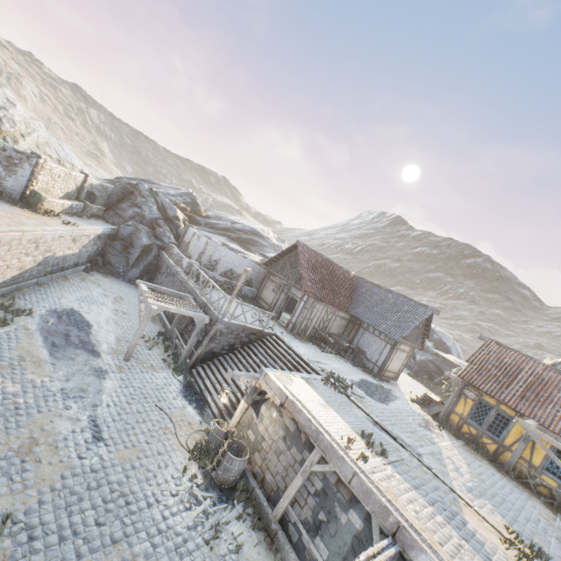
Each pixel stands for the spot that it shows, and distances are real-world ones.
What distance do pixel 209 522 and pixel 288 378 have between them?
533cm

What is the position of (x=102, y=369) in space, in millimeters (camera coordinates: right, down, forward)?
(-7505, 3762, 11859)

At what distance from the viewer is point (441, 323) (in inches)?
2776

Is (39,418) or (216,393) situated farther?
(216,393)

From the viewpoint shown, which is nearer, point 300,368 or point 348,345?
point 300,368

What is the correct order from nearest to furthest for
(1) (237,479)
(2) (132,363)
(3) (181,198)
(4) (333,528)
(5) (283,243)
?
(4) (333,528) → (1) (237,479) → (2) (132,363) → (3) (181,198) → (5) (283,243)

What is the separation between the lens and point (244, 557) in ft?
24.8

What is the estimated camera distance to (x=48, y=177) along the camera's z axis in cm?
1825

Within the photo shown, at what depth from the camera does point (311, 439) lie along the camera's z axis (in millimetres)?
9039

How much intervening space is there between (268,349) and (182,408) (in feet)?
19.0

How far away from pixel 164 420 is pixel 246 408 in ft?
10.4

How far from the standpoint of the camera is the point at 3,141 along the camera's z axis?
19.9 m

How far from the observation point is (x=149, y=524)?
7203mm

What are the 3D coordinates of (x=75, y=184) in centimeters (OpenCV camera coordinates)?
(-1579, -741, 2164)

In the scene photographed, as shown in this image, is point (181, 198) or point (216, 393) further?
point (181, 198)

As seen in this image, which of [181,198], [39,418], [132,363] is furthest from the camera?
[181,198]

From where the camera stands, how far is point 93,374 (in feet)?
37.0

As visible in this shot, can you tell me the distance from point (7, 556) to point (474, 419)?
62.4 ft

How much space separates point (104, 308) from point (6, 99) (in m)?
21.3

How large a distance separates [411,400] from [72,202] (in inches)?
1078

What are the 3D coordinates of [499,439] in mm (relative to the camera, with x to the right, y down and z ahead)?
(11324, 8238, 14523)

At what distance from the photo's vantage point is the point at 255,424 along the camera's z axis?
10.8m

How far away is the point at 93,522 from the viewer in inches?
262
